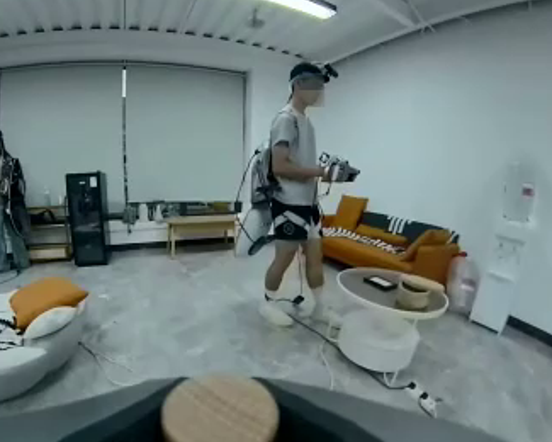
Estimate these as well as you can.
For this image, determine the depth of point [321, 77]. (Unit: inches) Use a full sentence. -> The distance from the camera to point [321, 77] is 56 inches.
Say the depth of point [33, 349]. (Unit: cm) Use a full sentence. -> Along the camera's viewing axis, point [33, 349] is 69 centimetres out.
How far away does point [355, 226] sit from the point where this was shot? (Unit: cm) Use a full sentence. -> The estimated depth of point [355, 226] from the camera is 306 centimetres.
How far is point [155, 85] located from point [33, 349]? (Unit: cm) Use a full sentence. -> The estimated distance from point [33, 349] to point [155, 85] is 323 centimetres.
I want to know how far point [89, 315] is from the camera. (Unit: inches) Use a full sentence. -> The z-distance from the camera to point [89, 315] is 54 inches.
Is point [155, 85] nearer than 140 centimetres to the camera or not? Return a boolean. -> False
